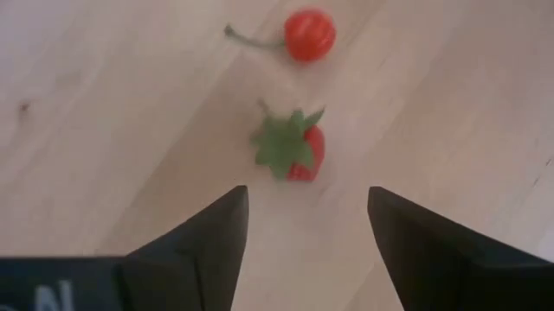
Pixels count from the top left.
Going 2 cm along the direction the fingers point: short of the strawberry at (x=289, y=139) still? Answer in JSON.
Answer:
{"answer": true}
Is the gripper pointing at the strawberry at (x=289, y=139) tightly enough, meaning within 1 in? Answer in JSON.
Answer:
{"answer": true}
